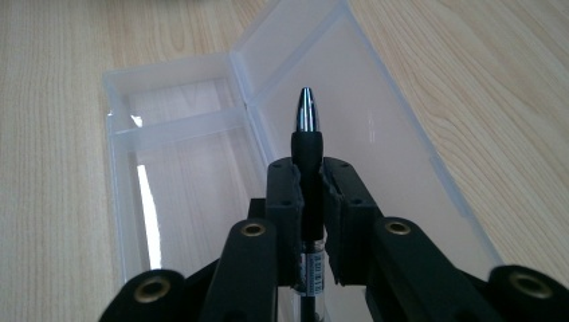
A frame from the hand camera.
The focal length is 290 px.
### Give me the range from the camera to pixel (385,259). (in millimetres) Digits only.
63

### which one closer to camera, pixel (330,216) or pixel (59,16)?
pixel (330,216)

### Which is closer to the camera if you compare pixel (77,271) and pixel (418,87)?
pixel (77,271)

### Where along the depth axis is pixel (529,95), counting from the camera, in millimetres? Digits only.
214

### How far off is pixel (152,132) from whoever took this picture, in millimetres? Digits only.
170

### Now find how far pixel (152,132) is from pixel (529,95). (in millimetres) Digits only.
264

